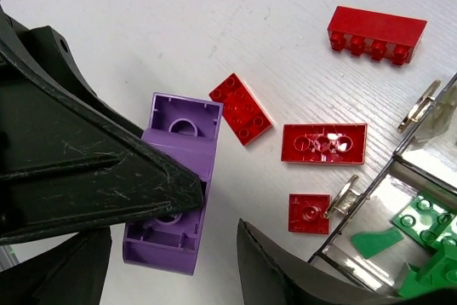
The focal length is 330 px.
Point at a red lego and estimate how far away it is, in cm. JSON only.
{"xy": [379, 35], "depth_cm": 24.5}
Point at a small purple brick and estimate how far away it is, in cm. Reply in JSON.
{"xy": [182, 130], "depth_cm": 15.4}
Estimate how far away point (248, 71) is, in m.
0.324
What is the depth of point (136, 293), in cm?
37.6
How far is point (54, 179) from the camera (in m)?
0.127
